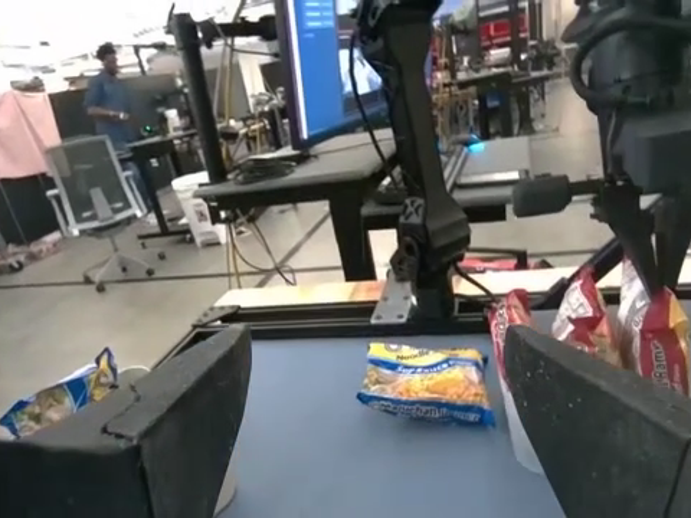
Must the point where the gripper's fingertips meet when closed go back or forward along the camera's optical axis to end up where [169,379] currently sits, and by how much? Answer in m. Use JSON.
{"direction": "back", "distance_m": 0.034}

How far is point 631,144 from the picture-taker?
0.980 feet

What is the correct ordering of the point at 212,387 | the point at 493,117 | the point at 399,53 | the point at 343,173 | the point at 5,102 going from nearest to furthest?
the point at 212,387, the point at 399,53, the point at 343,173, the point at 493,117, the point at 5,102

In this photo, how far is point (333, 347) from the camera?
633 millimetres

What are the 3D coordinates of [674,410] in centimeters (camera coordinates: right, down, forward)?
(4.6, 2.1, 6.6)

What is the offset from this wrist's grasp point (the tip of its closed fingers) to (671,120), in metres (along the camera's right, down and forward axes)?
(0.189, -0.104, 0.174)

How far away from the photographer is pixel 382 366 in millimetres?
503

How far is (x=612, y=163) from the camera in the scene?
32.0 cm

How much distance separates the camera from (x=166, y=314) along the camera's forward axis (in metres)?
2.95

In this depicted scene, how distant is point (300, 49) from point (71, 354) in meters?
2.59

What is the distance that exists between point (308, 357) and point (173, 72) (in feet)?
14.84

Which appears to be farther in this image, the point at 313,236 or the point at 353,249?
the point at 313,236

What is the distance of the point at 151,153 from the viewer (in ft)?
13.31

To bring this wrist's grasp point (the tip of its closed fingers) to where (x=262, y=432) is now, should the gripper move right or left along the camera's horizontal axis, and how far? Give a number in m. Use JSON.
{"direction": "left", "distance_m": 0.098}

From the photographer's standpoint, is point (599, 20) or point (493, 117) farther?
point (493, 117)

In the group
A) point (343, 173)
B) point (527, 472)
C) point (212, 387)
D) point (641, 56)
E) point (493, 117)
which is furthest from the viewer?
point (493, 117)

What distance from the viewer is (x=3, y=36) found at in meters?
4.72

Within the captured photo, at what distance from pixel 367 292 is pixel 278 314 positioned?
14.8cm

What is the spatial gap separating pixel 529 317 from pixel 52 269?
495.2cm

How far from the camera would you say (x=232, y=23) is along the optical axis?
1.08m

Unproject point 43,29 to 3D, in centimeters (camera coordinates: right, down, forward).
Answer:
(-310.0, -235.8, 469.9)

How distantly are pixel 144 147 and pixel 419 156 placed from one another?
3971 millimetres

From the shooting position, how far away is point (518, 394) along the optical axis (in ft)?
0.32

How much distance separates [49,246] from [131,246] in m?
1.17

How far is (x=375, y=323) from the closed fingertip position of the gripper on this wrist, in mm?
529

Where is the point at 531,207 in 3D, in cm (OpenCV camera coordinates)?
(13.1, -3.6, 32.9)

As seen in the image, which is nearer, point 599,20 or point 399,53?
point 599,20
